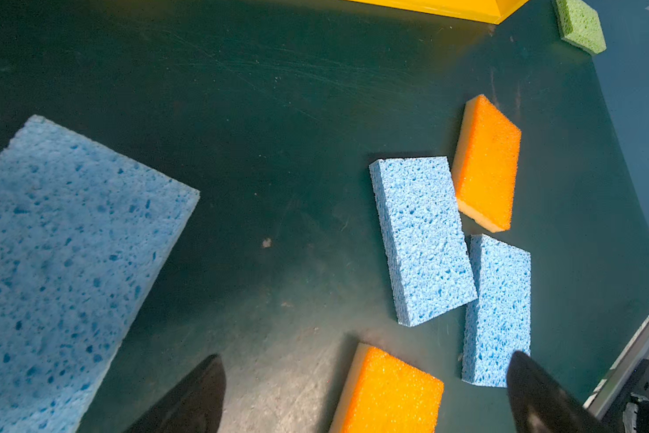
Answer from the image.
Prompt: What length does the orange sponge @ (484, 169) have, in cm? Answer in JSON.
Response: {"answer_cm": 11.6}

Prompt: How far are the light blue sponge @ (499, 312) and the green sponge @ (578, 18) from each other, in cm? Answer in JSON.
Response: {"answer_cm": 47.2}

